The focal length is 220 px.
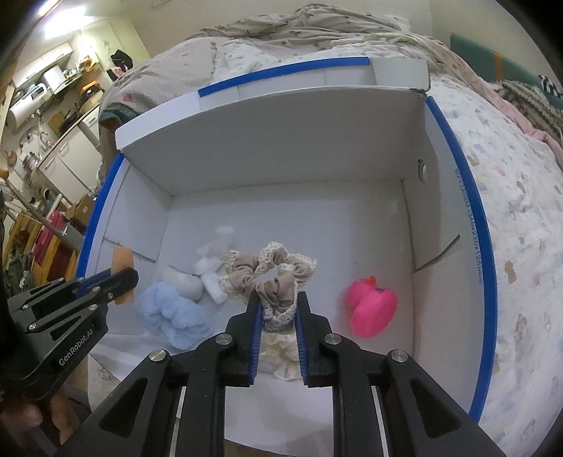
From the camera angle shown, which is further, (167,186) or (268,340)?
(167,186)

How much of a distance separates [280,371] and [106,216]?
252 millimetres

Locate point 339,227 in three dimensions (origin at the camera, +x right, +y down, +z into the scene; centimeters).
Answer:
(6.2, -1.7, 22.1)

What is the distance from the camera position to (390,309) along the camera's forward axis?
156 millimetres

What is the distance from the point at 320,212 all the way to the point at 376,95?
0.14 metres

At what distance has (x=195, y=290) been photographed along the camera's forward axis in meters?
0.21

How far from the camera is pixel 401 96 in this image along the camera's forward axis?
0.397 ft

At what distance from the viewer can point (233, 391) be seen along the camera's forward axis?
0.603 ft

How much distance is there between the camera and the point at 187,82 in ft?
1.59

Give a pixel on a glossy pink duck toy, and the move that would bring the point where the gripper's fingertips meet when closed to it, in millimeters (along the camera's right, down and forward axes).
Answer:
(373,306), offset (71, 11, 21)

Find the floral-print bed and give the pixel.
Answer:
(510,211)

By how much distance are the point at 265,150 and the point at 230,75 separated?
0.61m

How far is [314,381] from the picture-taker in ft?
0.21

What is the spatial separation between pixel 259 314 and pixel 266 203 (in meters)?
0.18

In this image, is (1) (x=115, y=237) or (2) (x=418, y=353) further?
(1) (x=115, y=237)

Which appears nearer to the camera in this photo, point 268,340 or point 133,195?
point 268,340

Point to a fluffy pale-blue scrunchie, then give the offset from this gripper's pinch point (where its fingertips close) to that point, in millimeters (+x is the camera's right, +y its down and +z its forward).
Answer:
(172, 316), offset (-108, 37, 60)

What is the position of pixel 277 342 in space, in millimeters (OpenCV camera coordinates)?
(-2, 84, 170)

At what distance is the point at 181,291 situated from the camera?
205 mm

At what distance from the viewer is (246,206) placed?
0.26 m
